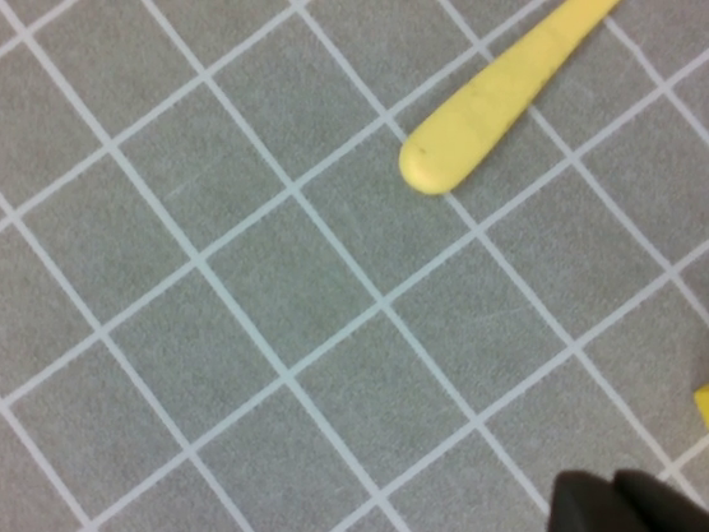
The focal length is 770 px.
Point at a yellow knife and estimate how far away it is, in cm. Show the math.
Position in the image: (458, 135)
Opposite edges: (488, 66), (528, 105)
Size in the image = √((528 - 488)² + (105 - 66)²) = 56 px
True size ≈ 1.8 cm
Depth = focal length × true size / size in the image = 770 × 1.8 / 56 = 24.8 cm
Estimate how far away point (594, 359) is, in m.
0.246
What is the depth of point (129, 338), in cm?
25.0
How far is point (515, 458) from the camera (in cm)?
24.4
